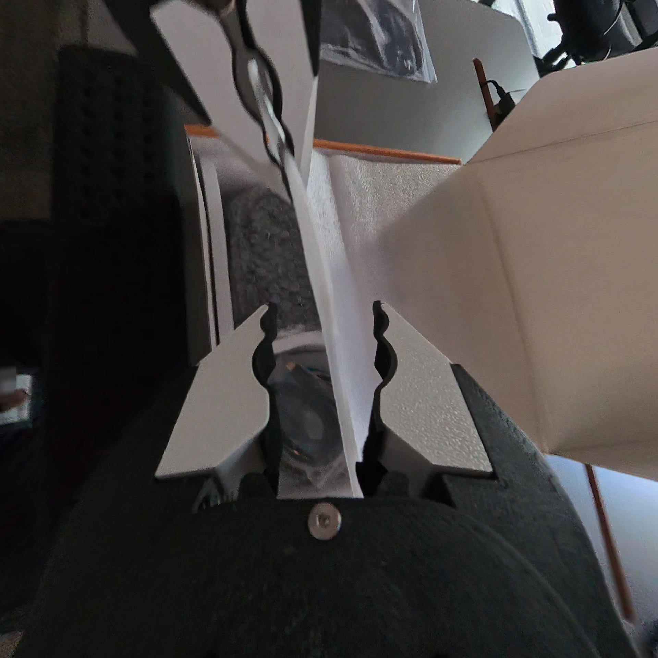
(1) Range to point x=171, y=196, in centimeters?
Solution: 27.1 cm from the camera.
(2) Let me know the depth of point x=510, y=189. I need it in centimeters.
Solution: That's 30.5 cm.
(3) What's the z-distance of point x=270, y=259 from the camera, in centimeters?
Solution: Somewhere near 23.8 cm.
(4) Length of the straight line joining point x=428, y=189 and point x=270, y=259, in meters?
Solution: About 0.189 m, straight-line.
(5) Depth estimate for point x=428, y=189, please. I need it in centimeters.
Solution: That's 29.5 cm.
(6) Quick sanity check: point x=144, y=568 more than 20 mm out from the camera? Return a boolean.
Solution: true
